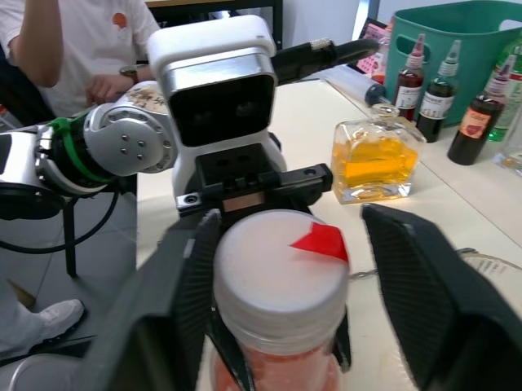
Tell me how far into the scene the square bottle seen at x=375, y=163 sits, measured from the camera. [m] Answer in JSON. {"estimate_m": 0.37}
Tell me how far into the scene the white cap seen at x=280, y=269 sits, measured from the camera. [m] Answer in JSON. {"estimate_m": 0.09}
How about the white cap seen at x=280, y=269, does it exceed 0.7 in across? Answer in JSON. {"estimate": true}
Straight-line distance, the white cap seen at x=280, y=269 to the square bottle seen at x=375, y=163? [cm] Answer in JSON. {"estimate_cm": 31}
